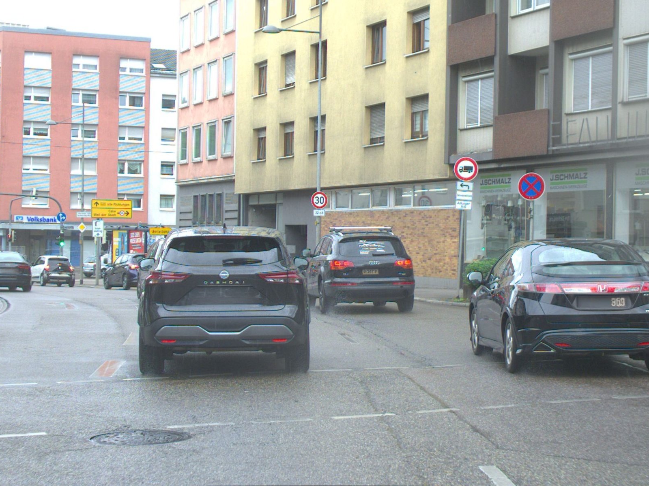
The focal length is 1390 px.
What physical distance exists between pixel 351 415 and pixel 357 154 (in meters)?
38.1

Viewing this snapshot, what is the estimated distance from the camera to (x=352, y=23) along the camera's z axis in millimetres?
50099

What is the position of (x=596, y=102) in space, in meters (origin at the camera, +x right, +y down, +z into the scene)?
(6.94, -3.57, 35.53)

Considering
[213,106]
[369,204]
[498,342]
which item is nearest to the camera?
[498,342]

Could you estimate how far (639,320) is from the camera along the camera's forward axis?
1388 cm

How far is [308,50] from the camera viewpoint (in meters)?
54.2

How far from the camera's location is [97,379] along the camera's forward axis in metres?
14.4

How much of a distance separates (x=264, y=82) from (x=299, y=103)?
4.67 meters

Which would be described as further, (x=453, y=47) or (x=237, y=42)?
(x=237, y=42)

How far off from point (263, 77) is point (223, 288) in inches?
1815

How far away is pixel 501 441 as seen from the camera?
33.2ft

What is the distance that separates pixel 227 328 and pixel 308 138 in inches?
1590

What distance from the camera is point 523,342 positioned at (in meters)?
14.5

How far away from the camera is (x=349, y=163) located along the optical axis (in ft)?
164

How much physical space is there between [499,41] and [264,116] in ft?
69.0

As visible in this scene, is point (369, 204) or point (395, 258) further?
point (369, 204)

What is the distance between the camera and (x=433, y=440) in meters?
10.2

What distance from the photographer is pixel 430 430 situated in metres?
10.8

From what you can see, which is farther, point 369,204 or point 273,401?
point 369,204

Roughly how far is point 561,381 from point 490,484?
5863 millimetres

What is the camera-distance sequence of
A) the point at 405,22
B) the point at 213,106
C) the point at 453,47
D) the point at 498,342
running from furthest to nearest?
the point at 213,106, the point at 405,22, the point at 453,47, the point at 498,342

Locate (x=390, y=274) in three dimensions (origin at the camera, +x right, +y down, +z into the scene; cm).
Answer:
(133, 63, 2799)

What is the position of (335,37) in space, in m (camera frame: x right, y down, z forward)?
(0.42, -7.59, 51.55)
